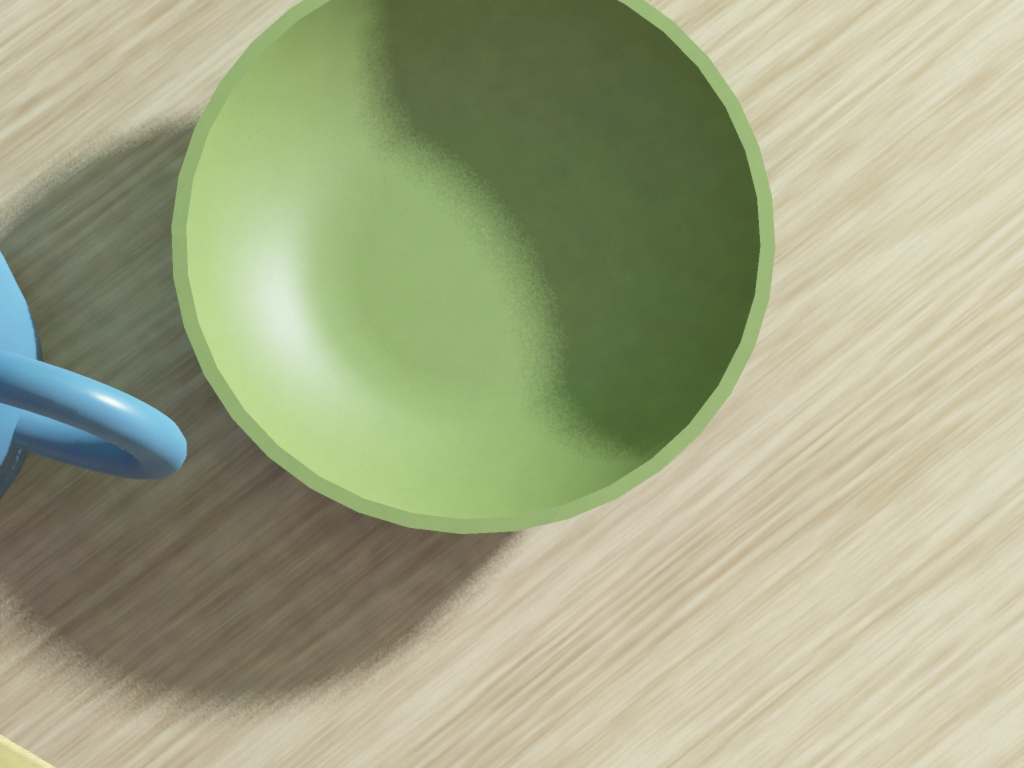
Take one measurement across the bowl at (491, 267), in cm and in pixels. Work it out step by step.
Real size ≈ 12.0 cm
Edge pixels: (173, 267), (772, 267)
Apparent size = 772 − 173 = 599 px
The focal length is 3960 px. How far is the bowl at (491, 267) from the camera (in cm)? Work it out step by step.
Depth = focal length × real size ÷ apparent size = 3960 × 12.0 ÷ 599 = 79.3 cm
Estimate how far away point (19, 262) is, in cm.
82.1
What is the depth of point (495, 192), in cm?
82.1
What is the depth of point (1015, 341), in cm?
81.8
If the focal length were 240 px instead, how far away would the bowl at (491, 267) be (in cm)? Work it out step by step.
Depth = focal length × real size ÷ apparent size = 240 × 12.0 ÷ 599 = 4.8 cm
